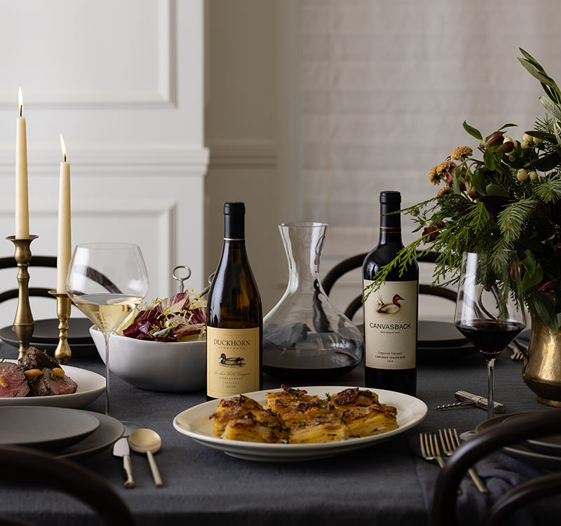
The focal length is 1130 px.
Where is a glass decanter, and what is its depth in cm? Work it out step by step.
Pixel: (308, 316)
Endpoints: (299, 222), (313, 381)
Span in pixels = sqrt((313 - 299)**2 + (381 - 222)**2) = 160 px
Actual span ~ 25.3 cm
Distance = focal length * actual span / span in pixels = 1130 * 25.3 / 160 = 178.7 cm
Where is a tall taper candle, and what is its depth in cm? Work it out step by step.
Pixel: (64, 223)
Endpoints: (61, 133), (62, 293)
Span in pixels = sqrt((62 - 61)**2 + (293 - 133)**2) = 160 px
Actual span ~ 24.8 cm
Distance = focal length * actual span / span in pixels = 1130 * 24.8 / 160 = 175.2 cm
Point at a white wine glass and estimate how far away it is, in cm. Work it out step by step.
Pixel: (106, 287)
Endpoints: (106, 243), (108, 415)
Span in pixels = sqrt((108 - 106)**2 + (415 - 243)**2) = 172 px
Actual span ~ 24.1 cm
Distance = focal length * actual span / span in pixels = 1130 * 24.1 / 172 = 158.3 cm
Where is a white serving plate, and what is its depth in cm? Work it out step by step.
Pixel: (295, 451)
Endpoints: (179, 432), (426, 415)
Span in pixels = sqrt((426 - 179)**2 + (432 - 415)**2) = 248 px
Actual span ~ 31.2 cm
Distance = focal length * actual span / span in pixels = 1130 * 31.2 / 248 = 142.2 cm
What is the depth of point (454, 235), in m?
1.614
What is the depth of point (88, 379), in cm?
172.8
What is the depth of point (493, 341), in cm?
157.0
